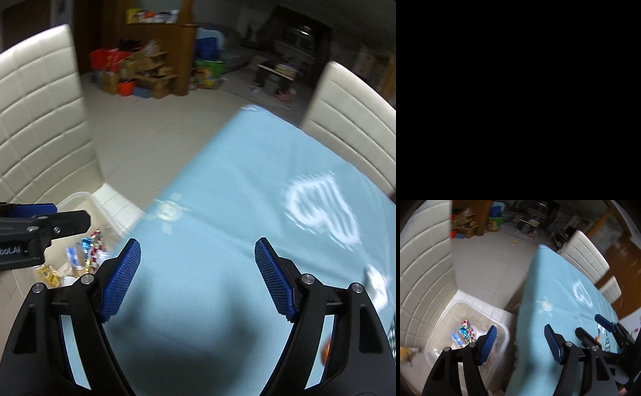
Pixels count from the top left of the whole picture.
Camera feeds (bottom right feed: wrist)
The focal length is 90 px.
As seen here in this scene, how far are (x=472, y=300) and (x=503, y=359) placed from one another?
0.34 metres

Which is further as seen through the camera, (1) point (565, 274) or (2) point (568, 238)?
(2) point (568, 238)

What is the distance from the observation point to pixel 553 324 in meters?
0.18

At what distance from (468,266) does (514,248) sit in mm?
1011

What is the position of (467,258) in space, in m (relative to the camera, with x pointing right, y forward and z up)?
(-0.784, 1.085, 0.656)

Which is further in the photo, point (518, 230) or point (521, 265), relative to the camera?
point (518, 230)

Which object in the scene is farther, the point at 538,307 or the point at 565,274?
the point at 565,274

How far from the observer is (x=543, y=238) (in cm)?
290.5

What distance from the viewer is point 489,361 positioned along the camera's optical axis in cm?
31.0

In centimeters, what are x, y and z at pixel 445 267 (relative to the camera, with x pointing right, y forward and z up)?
(-26.6, 22.8, 12.5)

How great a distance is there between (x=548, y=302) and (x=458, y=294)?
1.489 feet

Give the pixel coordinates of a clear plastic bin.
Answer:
(505, 331)

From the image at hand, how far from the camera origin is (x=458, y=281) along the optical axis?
2.957 feet

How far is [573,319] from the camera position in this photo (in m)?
0.22

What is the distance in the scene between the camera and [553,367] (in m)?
0.14

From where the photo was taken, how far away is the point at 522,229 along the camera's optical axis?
219.0cm

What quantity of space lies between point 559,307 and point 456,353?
220 mm

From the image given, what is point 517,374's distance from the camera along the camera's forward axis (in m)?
0.14
